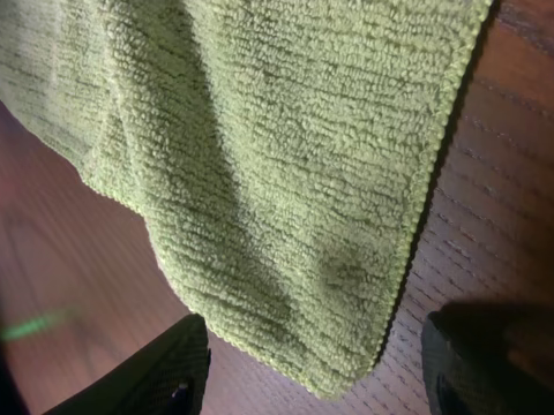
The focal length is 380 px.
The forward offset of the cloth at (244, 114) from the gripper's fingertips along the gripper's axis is 4 centimetres.
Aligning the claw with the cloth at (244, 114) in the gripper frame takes 2 centimetres to the left and 5 centimetres up.
